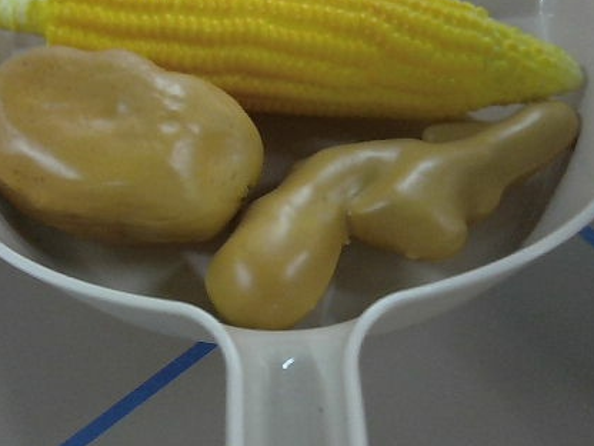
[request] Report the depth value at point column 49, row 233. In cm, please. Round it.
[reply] 20cm.
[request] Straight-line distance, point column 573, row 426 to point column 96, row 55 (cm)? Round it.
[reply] 34cm.
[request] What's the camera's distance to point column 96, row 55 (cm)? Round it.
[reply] 19cm.
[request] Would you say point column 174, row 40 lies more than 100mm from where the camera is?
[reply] Yes.
